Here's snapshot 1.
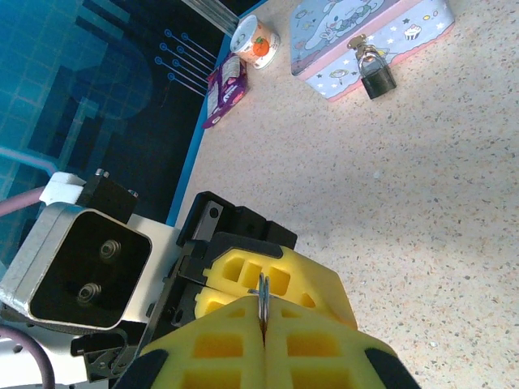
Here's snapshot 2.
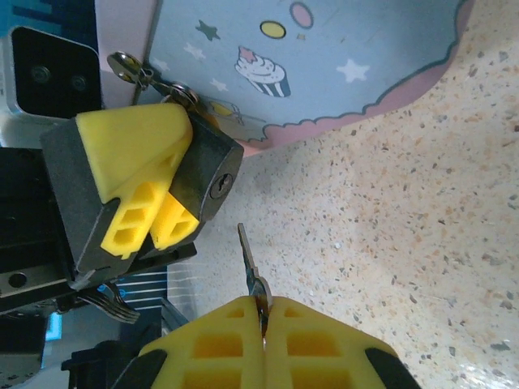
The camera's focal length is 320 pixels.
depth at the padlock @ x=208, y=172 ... 4 inches
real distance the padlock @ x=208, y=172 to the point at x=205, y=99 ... 1 inch
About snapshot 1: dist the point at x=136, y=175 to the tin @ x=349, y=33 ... 21 inches
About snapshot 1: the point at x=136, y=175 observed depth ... 28 inches
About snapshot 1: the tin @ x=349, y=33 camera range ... 14 inches
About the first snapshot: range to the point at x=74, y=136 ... 25 inches
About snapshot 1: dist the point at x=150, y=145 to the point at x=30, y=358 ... 22 inches
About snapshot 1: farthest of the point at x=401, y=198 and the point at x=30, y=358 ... the point at x=401, y=198
